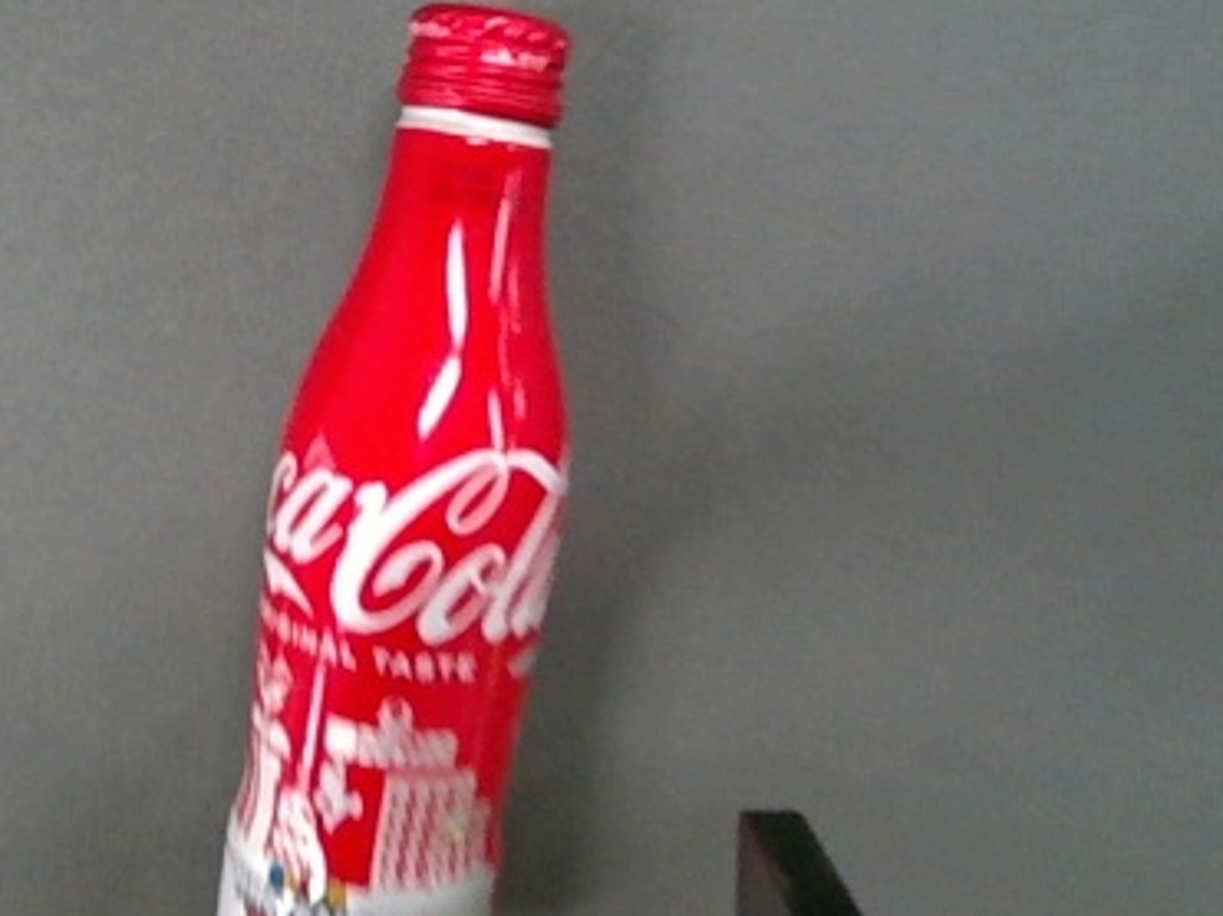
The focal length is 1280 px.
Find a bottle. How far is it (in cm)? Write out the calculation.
Location: (420, 479)
Endpoints: (269, 522), (556, 558)
Size in pixels = sqrt((556 - 269)**2 + (558 - 522)**2) = 289 px
Physical size ~ 4.9 cm
Distance = focal length * physical size / size in pixels = 1280 * 4.9 / 289 = 21.7 cm
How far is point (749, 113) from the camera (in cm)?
24.3
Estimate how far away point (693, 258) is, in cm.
24.8
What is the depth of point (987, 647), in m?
0.26
